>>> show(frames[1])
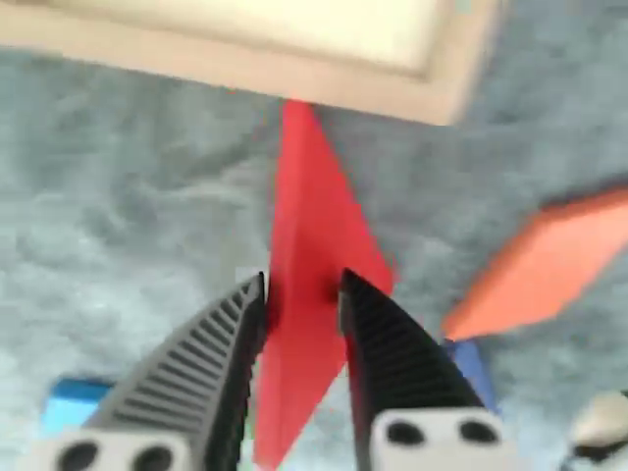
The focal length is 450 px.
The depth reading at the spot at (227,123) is 121 mm.
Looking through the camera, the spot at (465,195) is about 134 mm away.
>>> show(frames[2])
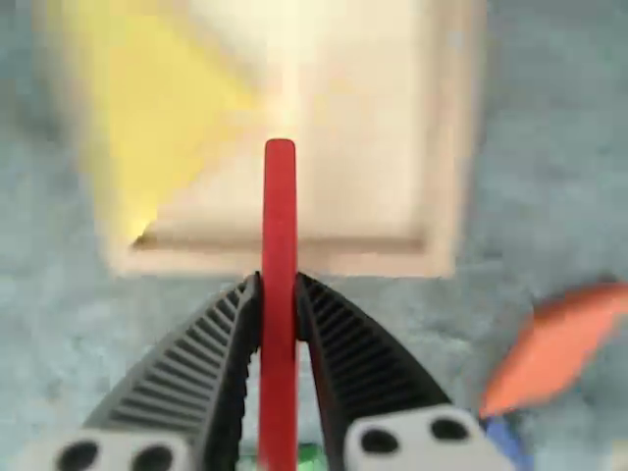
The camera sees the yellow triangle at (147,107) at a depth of 131 mm.
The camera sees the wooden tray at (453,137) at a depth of 134 mm.
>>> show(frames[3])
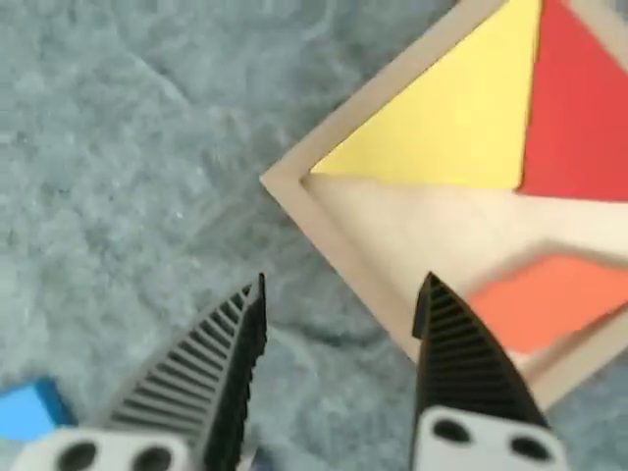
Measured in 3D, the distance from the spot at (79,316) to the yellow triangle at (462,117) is 147 mm.
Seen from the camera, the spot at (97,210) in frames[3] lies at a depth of 157 mm.
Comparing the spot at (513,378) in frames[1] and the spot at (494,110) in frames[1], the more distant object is the spot at (513,378) in frames[1].
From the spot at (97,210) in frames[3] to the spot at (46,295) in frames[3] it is 37 mm.
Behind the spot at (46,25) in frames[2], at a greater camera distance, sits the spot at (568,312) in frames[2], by 39 mm.
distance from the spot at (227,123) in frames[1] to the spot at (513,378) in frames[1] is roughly 137 mm
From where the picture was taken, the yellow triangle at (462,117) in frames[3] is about 141 mm away.
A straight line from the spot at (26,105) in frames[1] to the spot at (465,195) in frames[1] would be 124 mm long.
